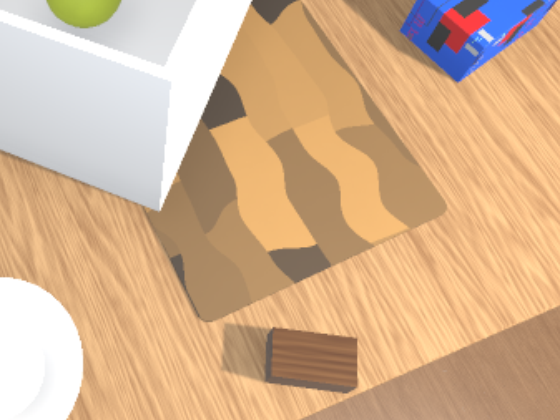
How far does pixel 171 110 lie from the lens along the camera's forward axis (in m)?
0.491

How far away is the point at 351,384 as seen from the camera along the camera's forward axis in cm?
59.0

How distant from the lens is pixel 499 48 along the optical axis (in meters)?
0.763

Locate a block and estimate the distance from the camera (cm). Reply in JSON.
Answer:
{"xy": [311, 361], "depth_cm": 59.0}

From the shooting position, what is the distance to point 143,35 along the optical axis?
2.329 ft

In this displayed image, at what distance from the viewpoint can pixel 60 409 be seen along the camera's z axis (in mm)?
553

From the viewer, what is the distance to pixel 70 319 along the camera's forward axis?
578 mm

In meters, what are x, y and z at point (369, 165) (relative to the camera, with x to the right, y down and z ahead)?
(0.080, -0.043, 0.702)

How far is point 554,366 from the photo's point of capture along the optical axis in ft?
5.014

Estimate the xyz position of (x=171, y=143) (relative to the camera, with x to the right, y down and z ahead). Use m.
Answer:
(-0.084, -0.051, 0.555)

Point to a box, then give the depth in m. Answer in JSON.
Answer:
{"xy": [481, 9], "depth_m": 0.720}

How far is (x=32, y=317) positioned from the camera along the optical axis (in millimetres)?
580
